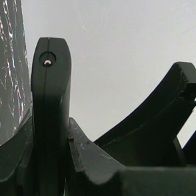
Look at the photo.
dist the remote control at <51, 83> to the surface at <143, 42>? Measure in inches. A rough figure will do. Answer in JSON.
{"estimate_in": 25}
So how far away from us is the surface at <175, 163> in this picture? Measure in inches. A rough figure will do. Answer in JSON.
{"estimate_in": 7}
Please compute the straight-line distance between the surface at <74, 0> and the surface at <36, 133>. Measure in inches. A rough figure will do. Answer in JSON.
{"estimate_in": 24}
